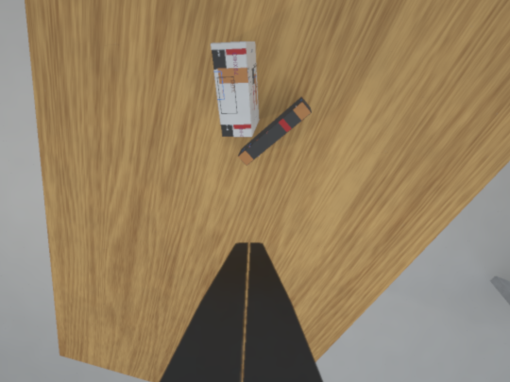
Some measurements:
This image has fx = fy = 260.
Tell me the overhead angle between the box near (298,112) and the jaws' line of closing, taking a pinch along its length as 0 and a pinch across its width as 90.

approx. 42 degrees

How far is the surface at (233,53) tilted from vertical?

approx. 90 degrees

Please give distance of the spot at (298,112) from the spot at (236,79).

approx. 88 millimeters

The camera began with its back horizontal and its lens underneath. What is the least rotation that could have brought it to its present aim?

approx. 31 degrees

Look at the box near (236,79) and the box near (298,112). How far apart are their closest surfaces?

approx. 13 millimeters

